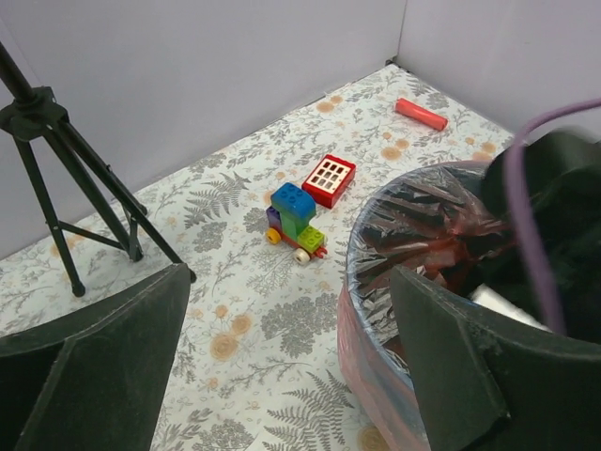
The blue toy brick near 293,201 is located 15.1 inches from the end effector's fingertips.
